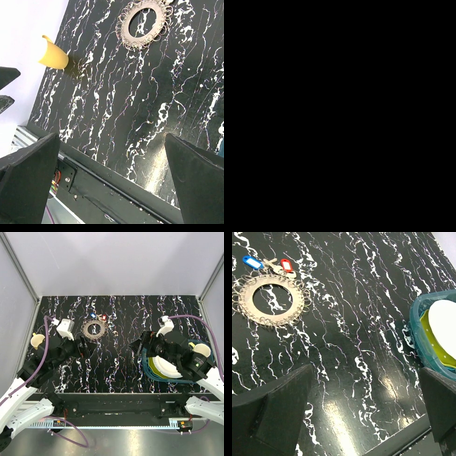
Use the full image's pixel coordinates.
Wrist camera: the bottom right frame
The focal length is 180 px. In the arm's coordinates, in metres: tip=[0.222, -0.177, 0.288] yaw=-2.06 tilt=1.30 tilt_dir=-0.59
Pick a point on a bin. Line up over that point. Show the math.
Bin: pixel (414, 318)
Going straight down, the gripper lands at: (322, 402)
Gap right in the picture: about 0.193 m
Gap up in the picture: about 0.205 m
Picture right, in the arm's axes = (cos(yaw), sin(yaw)) = (cos(-2.06), sin(-2.06)) = (-0.470, -0.883)
Picture up, in the arm's axes = (-sin(yaw), cos(yaw)) = (0.883, -0.470)
Move = gap right * picture right + gap up * picture up = 0.193 * (-0.470, -0.883) + 0.205 * (0.883, -0.470) = (0.090, -0.267) m
Goal = tip + move = (0.222, -0.177) + (0.090, -0.267) = (0.312, -0.444) m
Length of the move = sqrt(0.090^2 + (-0.267)^2) = 0.282 m
Lined up before the move (within 0.02 m)? 0.282 >= 0.02, so no
